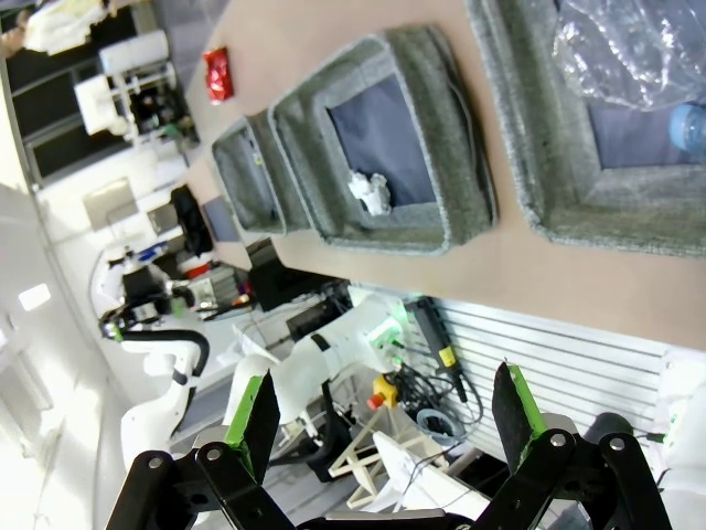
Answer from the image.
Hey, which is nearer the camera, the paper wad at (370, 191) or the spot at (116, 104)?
That's the paper wad at (370, 191).
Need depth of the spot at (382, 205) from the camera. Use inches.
That's 21.0 in.
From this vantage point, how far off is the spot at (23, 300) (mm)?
About 2876 mm from the camera.
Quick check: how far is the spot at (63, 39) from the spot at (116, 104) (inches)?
Best guess: 52.4 in.
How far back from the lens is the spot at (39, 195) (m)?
That's 4.056 m.
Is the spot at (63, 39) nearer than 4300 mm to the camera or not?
Yes.
